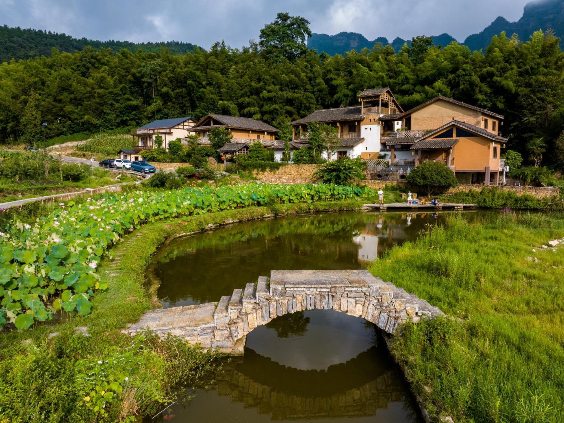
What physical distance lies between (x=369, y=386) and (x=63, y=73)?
64.7m

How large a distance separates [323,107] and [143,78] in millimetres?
29574

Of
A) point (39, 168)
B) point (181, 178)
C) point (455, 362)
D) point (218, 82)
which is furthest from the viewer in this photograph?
point (218, 82)

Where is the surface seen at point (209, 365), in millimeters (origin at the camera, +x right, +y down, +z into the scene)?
(-1177, 2495, 5632)

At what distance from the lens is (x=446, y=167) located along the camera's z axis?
25072 mm

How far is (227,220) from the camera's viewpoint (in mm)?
17873

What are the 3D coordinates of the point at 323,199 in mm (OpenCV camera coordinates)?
(2821, -854, 23893)

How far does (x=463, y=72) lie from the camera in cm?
3298

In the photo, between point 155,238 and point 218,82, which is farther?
point 218,82

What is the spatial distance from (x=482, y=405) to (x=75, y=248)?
7.71 m

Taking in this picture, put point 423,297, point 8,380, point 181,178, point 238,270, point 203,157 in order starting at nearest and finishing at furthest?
point 8,380 < point 423,297 < point 238,270 < point 181,178 < point 203,157

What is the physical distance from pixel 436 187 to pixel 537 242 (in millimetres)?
14865

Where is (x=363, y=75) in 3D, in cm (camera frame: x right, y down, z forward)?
(949, -1574, 4041)

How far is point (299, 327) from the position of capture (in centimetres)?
710

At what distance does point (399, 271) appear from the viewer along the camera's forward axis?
883 cm

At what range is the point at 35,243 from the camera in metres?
7.34

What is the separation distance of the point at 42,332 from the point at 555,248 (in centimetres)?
1281

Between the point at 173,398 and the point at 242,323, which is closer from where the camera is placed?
the point at 173,398

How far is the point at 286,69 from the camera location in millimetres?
47687

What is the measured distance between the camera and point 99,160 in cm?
4051

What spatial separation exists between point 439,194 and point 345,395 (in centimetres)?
2338

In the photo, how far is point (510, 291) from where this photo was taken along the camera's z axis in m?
7.30

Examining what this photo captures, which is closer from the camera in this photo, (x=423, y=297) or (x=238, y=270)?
(x=423, y=297)
